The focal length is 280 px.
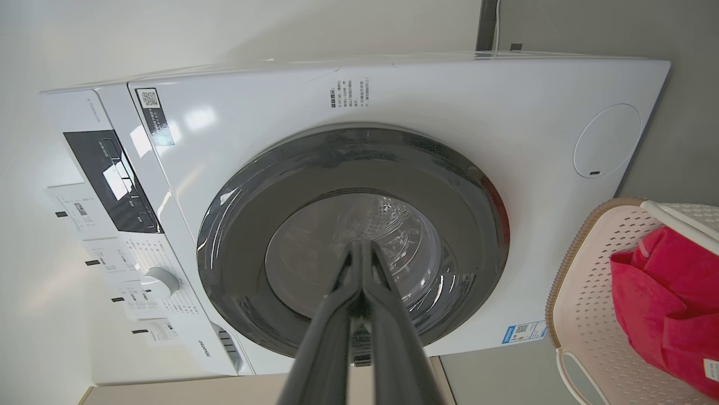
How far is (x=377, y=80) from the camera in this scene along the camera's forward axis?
0.362 metres

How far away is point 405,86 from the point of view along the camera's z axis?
0.367 m

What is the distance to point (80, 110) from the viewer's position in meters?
0.385

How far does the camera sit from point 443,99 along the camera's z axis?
37.9 cm

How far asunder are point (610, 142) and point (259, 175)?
0.544 m

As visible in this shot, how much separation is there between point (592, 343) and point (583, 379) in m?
0.060

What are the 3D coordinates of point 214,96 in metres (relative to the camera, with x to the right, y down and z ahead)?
(-0.198, -0.176, 0.373)

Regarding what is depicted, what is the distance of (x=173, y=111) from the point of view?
384 mm

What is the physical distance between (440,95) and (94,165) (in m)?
0.543

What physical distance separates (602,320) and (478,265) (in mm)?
220

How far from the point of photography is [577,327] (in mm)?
456

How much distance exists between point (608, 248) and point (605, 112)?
20.6cm

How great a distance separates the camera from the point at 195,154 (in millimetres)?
409

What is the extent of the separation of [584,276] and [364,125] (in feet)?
1.327

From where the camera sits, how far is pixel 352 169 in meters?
0.374

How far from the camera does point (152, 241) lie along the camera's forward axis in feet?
1.613

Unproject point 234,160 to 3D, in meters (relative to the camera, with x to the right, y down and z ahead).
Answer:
(-0.187, -0.096, 0.410)

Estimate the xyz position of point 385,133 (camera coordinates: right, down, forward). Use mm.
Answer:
(33, -120, 363)
